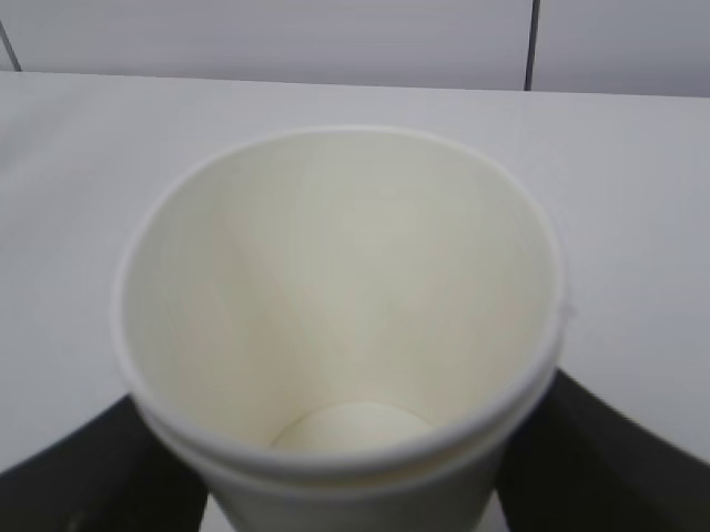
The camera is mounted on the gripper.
> Let me know whether the spot at pixel (687, 462) is farther from the camera than 4 inches. (yes/no)
no
> Which is the more faraway one, the spot at pixel (149, 142) or the spot at pixel (67, 302)?
spot at pixel (149, 142)
> Please tell me whether the spot at pixel (565, 99) or the spot at pixel (280, 433) is farther from the camera.
spot at pixel (565, 99)
